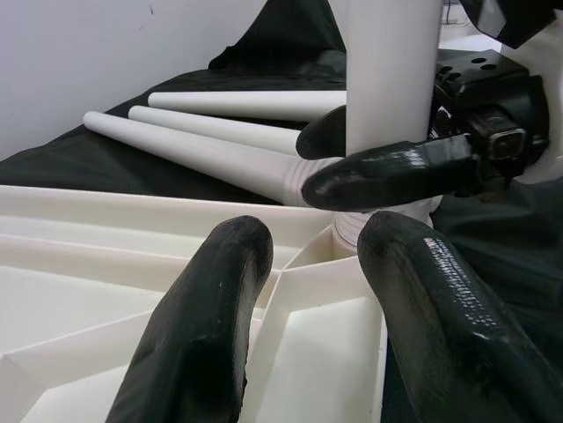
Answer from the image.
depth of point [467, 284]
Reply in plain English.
Relative to the camera, point [467, 284] sits at a depth of 6.2 cm.
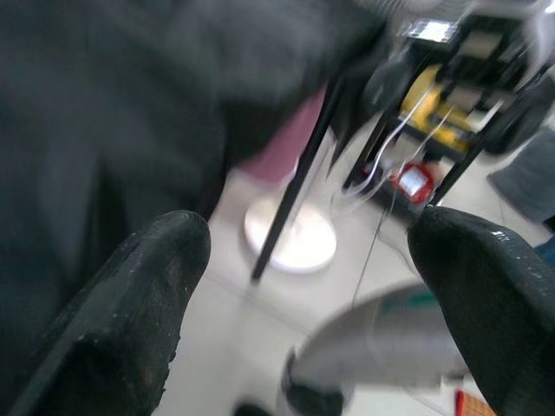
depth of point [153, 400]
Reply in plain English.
Relative to the camera, point [153, 400] sits at a depth of 7.0 cm.
